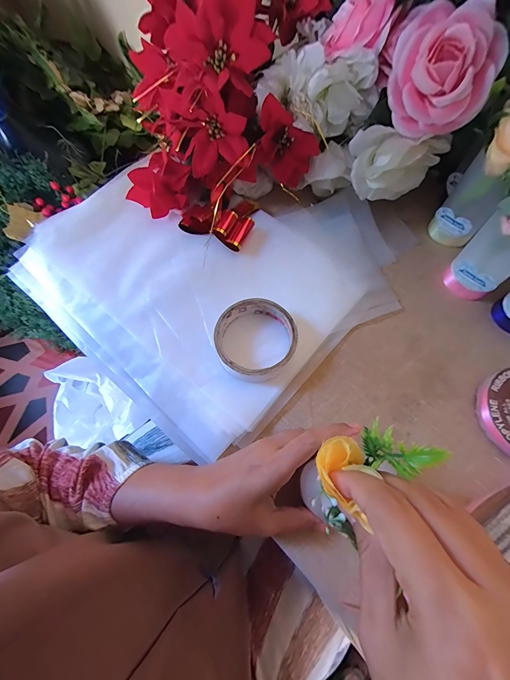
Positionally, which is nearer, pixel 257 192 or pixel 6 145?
pixel 257 192

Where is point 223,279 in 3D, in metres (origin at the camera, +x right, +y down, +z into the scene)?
(-0.039, -0.074, 0.355)

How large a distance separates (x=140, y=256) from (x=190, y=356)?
152 mm

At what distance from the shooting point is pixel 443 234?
37.7cm

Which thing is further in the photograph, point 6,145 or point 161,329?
point 6,145

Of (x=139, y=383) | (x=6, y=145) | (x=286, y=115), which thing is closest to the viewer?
(x=139, y=383)

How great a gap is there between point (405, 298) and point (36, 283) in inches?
17.77

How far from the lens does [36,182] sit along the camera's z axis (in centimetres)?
66.5

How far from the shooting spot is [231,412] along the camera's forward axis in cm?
29.4

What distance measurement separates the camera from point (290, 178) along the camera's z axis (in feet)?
1.205

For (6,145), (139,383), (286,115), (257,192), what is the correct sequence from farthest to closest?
(6,145) → (257,192) → (286,115) → (139,383)

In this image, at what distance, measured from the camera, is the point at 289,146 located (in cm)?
36.0

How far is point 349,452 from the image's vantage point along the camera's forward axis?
0.540 ft

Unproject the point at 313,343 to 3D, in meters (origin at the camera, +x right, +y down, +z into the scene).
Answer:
(0.065, 0.004, 0.325)

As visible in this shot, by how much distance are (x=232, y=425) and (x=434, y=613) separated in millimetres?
210

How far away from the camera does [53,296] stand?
1.171ft

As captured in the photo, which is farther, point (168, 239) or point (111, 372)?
point (168, 239)

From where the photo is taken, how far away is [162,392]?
0.300m

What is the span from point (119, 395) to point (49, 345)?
0.426m

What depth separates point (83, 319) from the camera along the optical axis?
1.116 feet

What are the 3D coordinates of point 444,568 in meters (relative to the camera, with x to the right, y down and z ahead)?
(0.065, 0.078, 0.100)

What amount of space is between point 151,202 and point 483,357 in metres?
0.443

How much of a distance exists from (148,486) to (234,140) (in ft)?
1.245
